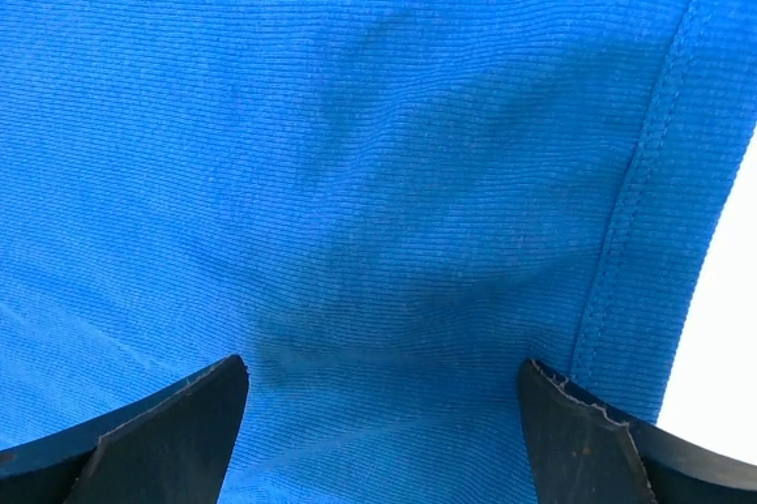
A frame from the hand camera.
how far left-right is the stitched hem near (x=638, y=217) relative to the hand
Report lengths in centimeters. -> Right 6.4 cm
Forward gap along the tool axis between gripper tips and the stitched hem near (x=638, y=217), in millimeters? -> 16 mm
